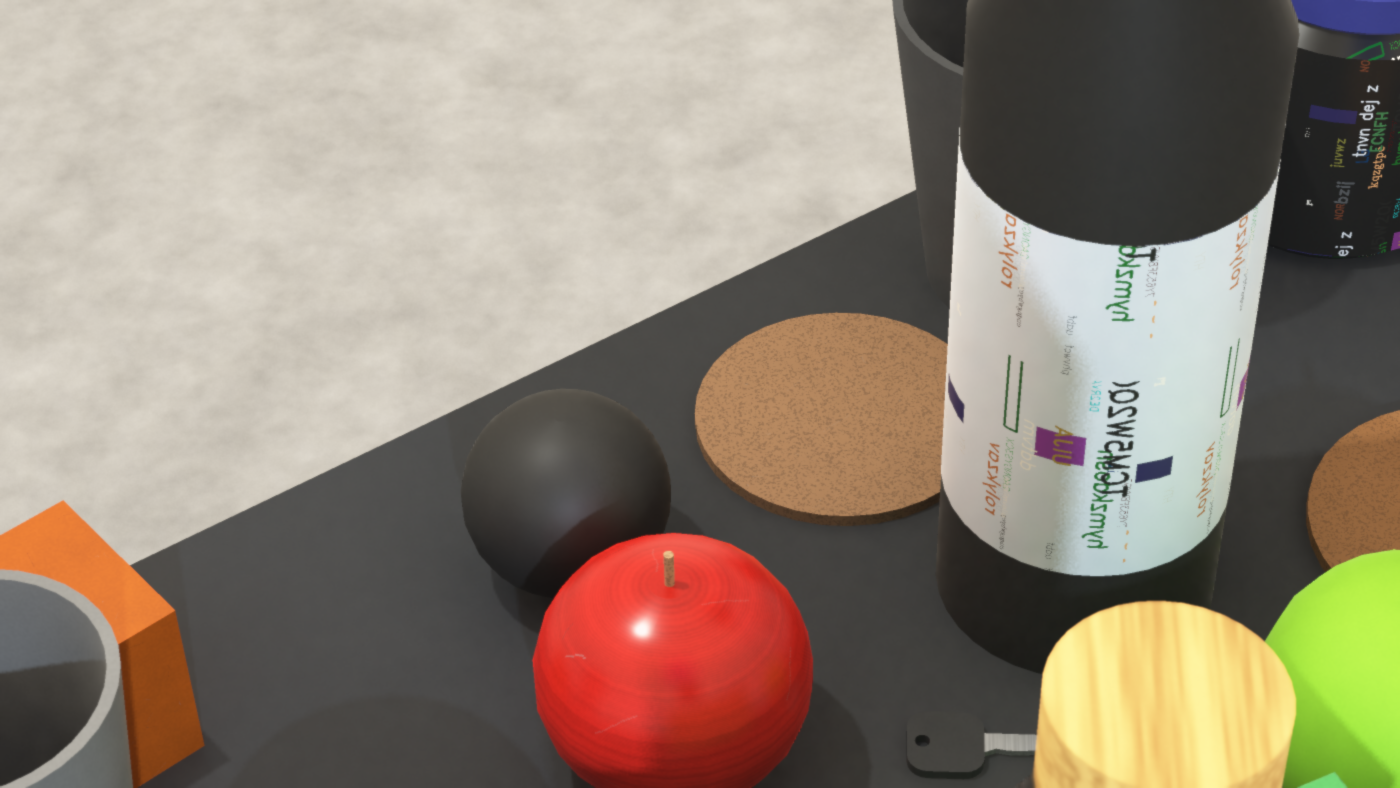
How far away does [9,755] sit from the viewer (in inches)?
26.00

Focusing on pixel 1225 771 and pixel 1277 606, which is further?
pixel 1277 606

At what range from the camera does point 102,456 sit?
207.0cm

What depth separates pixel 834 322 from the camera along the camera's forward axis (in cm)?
84.6

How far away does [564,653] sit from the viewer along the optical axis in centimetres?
68.7

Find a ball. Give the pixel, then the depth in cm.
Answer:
[561,486], 73.3 cm

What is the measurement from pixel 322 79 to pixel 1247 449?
1.687 meters

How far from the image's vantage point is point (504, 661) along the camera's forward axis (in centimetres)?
75.6

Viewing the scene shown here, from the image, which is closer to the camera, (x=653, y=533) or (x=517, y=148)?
(x=653, y=533)

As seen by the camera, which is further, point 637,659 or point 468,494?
point 468,494

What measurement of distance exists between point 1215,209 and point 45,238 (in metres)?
1.736

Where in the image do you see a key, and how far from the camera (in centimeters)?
(957, 745), 72.8 centimeters

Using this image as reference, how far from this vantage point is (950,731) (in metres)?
0.731

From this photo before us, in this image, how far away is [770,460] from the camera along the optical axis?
80.4cm

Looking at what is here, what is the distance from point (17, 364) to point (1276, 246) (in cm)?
145.6

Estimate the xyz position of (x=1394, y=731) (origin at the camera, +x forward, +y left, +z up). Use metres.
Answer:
(0.658, -0.162, -0.079)

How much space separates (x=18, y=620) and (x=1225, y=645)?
365mm

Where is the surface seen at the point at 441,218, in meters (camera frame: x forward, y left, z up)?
(2.262, 0.208, 0.141)

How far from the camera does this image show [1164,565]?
723 millimetres
